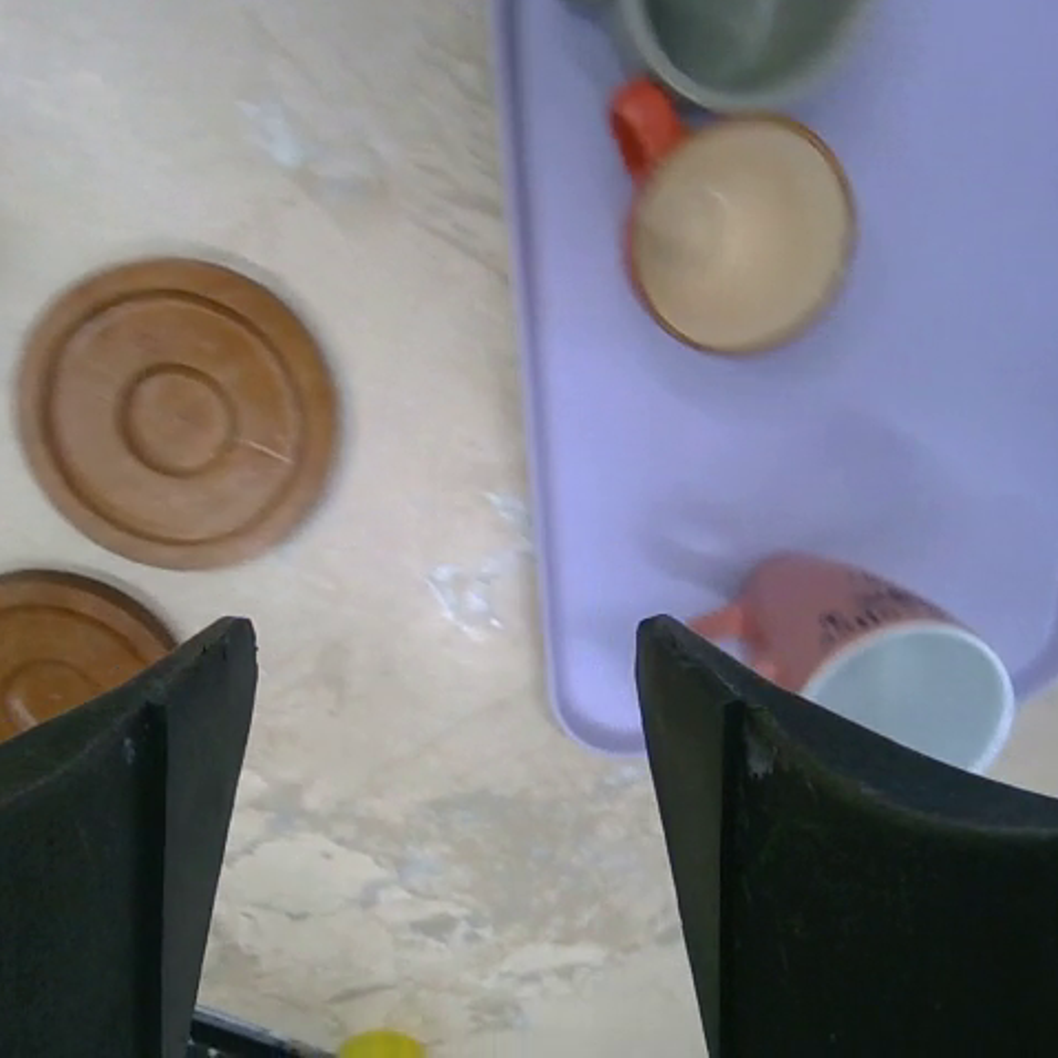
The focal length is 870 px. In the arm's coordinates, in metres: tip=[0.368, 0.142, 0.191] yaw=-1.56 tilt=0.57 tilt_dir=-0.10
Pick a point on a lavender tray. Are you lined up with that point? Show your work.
Lavender tray: pixel (968, 418)
Spot straight below the gripper: (416, 429)
Gap right in the image ≈ 0.207 m
Gap up in the image ≈ 0.002 m
Image right, in the arm's axes = (cos(yaw), sin(yaw)) = (cos(-1.56), sin(-1.56)) = (0.011, -1.000)
Image up, in the arm's axes = (-sin(yaw), cos(yaw)) = (1.000, 0.011)
Move = gap right * image right + gap up * image up = 0.207 * (0.011, -1.000) + 0.002 * (1.000, 0.011) = (0.004, -0.207) m
Target = tip + move = (0.368, 0.142) + (0.004, -0.207) = (0.372, -0.065) m
Length of the move = sqrt(0.004^2 + (-0.207)^2) = 0.207 m
Lined up (within 0.02 m)? 0.207 >= 0.02, so no
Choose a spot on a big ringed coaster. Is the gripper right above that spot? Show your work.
Big ringed coaster: pixel (177, 414)
Spot straight below the gripper: (416, 429)
Gap right in the image ≈ -0.084 m
Gap up in the image ≈ 0.009 m
Image right, in the arm's axes = (cos(yaw), sin(yaw)) = (cos(-1.56), sin(-1.56)) = (0.011, -1.000)
Image up, in the arm's axes = (-sin(yaw), cos(yaw)) = (1.000, 0.011)
Move = gap right * image right + gap up * image up = -0.084 * (0.011, -1.000) + 0.009 * (1.000, 0.011) = (0.008, 0.084) m
Target = tip + move = (0.368, 0.142) + (0.008, 0.084) = (0.376, 0.226) m
Length of the move = sqrt(0.008^2 + 0.084^2) = 0.084 m
Lined up (within 0.02 m)? 0.084 >= 0.02, so no
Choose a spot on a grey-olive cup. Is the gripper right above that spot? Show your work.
Grey-olive cup: pixel (736, 32)
Spot straight below the gripper: (416, 429)
Gap right in the image ≈ 0.099 m
Gap up in the image ≈ 0.126 m
Image right, in the arm's axes = (cos(yaw), sin(yaw)) = (cos(-1.56), sin(-1.56)) = (0.011, -1.000)
Image up, in the arm's axes = (-sin(yaw), cos(yaw)) = (1.000, 0.011)
Move = gap right * image right + gap up * image up = 0.099 * (0.011, -1.000) + 0.126 * (1.000, 0.011) = (0.127, -0.098) m
Target = tip + move = (0.368, 0.142) + (0.127, -0.098) = (0.495, 0.044) m
Length of the move = sqrt(0.127^2 + (-0.098)^2) = 0.160 m
Lined up (within 0.02 m)? 0.160 >= 0.02, so no
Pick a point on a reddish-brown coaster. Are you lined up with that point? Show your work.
Reddish-brown coaster: pixel (40, 661)
Spot straight below the gripper: (416, 429)
Gap right in the image ≈ -0.147 m
Gap up in the image ≈ -0.086 m
Image right, in the arm's axes = (cos(yaw), sin(yaw)) = (cos(-1.56), sin(-1.56)) = (0.011, -1.000)
Image up, in the arm's axes = (-sin(yaw), cos(yaw)) = (1.000, 0.011)
Move = gap right * image right + gap up * image up = -0.147 * (0.011, -1.000) + (-0.086) * (1.000, 0.011) = (-0.088, 0.146) m
Target = tip + move = (0.368, 0.142) + (-0.088, 0.146) = (0.280, 0.288) m
Length of the move = sqrt((-0.088)^2 + 0.146^2) = 0.170 m
Lined up (within 0.02 m)? 0.170 >= 0.02, so no
